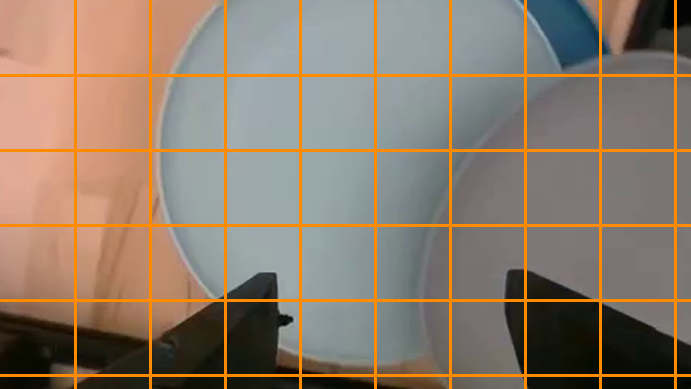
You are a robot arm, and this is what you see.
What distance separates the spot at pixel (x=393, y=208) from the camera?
34.2 centimetres
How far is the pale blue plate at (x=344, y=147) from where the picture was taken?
33.2 centimetres
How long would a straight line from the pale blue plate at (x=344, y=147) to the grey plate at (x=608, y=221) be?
19.3 centimetres
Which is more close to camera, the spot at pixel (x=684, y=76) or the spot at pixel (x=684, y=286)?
the spot at pixel (x=684, y=76)
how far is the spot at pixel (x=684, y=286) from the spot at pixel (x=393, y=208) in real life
22.9 centimetres
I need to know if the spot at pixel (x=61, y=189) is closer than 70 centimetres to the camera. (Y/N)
Y
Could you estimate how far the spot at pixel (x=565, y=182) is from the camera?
32.9 centimetres
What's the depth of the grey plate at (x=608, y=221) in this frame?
34.4 centimetres
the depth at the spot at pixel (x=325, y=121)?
32.7 centimetres
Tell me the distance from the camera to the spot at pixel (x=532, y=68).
33.1 centimetres
